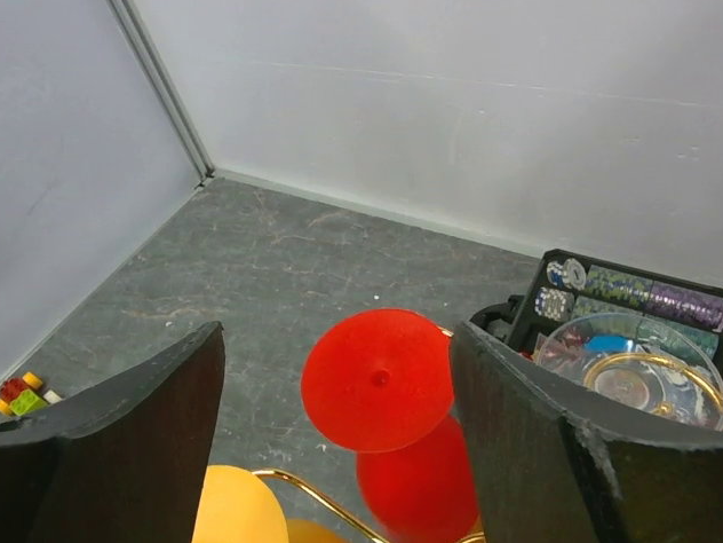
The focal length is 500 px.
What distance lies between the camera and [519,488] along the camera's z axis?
9.2 cm

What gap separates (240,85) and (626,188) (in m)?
0.597

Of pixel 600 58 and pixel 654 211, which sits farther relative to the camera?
pixel 654 211

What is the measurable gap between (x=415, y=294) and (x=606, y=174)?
0.281m

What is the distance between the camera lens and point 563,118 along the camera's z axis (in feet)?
1.891

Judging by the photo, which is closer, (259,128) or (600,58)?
(600,58)

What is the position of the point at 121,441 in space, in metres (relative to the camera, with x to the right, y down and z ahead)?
(-0.038, 0.027, 0.077)

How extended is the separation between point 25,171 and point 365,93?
1.792 feet

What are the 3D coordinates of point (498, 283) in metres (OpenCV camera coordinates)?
(0.187, 0.016, 0.686)

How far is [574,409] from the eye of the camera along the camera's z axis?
8.4 cm

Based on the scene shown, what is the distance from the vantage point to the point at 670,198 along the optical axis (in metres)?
0.579

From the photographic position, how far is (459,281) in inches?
27.56

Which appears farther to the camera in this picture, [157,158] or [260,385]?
[157,158]

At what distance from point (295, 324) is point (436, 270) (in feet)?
0.712

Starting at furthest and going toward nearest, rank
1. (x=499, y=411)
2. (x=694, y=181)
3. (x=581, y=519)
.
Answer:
(x=694, y=181) → (x=499, y=411) → (x=581, y=519)

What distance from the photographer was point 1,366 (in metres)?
0.808

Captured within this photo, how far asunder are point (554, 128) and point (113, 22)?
0.718 meters

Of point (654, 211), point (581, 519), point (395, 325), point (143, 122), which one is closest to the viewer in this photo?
point (581, 519)

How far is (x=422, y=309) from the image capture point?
679 mm

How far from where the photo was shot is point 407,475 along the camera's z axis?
0.296m

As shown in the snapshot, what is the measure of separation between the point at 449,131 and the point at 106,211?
634 mm

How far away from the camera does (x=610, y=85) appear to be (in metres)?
0.525

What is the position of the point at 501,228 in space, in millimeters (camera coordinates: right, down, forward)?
(207, -64, 742)
